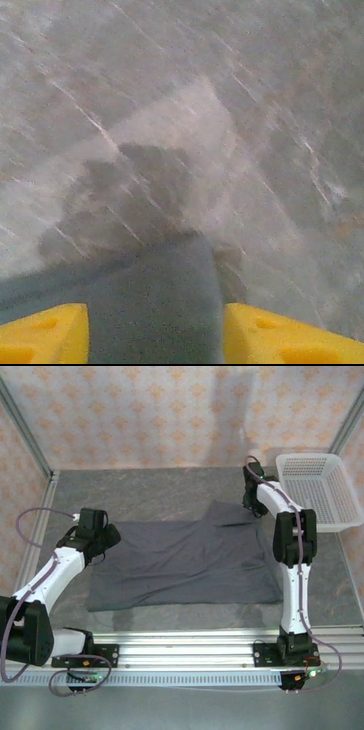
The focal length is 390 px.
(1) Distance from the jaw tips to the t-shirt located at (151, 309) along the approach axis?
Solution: 0.7 in.
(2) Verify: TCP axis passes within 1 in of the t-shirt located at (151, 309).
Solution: Yes.
